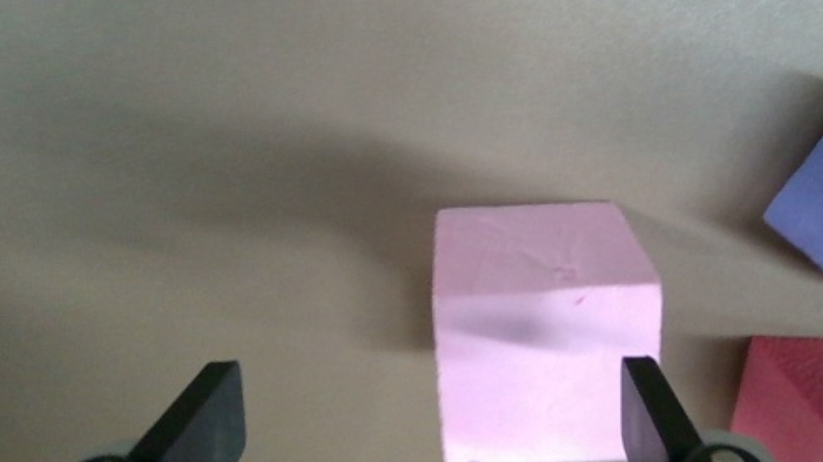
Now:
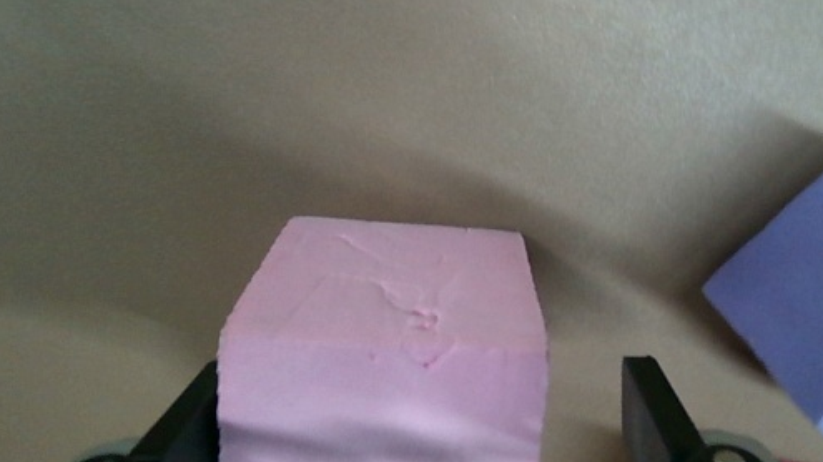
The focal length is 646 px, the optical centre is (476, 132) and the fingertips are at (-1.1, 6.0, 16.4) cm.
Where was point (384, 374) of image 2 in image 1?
[549, 311]
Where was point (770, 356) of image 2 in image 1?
[822, 259]
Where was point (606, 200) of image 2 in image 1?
[675, 163]
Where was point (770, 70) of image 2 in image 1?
[788, 41]
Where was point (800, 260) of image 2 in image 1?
out of view
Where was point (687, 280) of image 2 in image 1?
[750, 212]
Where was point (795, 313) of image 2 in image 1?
out of view
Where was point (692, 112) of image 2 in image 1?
[732, 84]
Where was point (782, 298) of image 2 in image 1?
out of view
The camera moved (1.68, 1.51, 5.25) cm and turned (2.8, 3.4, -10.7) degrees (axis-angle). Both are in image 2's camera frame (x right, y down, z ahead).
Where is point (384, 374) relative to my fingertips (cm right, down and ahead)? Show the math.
Match in image 1: (549, 311)
Lens distortion: small
With the camera's turn undone = (549, 311) rotated by (-2.8, -3.4, 10.7) degrees = (474, 352)
Parallax in x = 474 - 384 = 90 px
Pixels from centre = 474 - 476 = -2 px
Depth = (focal length * move right - pixels from centre * move ahead) / parallax = (646 * 1.68 - (-2) * 5.25) / 90 = (1085.28 - (-10.5)) / 90 = 1095.78 / 90 = 12.2 cm
Right of the camera = (x - centre x) * depth / focal length = (384 - 476) * 12.2 / 646 = -1.7 cm
Down from the camera = (y - centre y) * depth / focal length = (374 - 132) * 12.2 / 646 = 4.6 cm
Offset = (right, down, depth) - fingertips = (-1.7, 4.6, 12.2) - (-1.1, 6.0, 16.4) = (-0.6, -1.4, -4.2) cm
Would closing now pinch that exact spot? no
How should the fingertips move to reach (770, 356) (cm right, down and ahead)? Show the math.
Match in image 1: (822, 259)
Lens distortion: small
With the camera's turn undone = (822, 259) rotated by (-2.8, -3.4, 10.7) degrees = (747, 346)
Parallax in x = 747 - 770 = -23 px
Pixels from centre = 747 - 476 = 271 px
Depth = (focal length * move right - pixels from centre * move ahead) / parallax = (646 * 1.68 - 271 * 5.25) / (-23) = (1085.28 - 1422.75) / (-23) = -337.47 / (-23) = 14.7 cm
Right of the camera = (x - centre x) * depth / focal length = (770 - 476) * 14.7 / 646 = 6.7 cm
Down from the camera = (y - centre y) * depth / focal length = (356 - 132) * 14.7 / 646 = 5.1 cm
Offset = (right, down, depth) - fingertips = (6.7, 5.1, 14.7) - (-1.1, 6.0, 16.4) = (7.8, -0.9, -1.7) cm
Would closing now pinch that exact spot? no
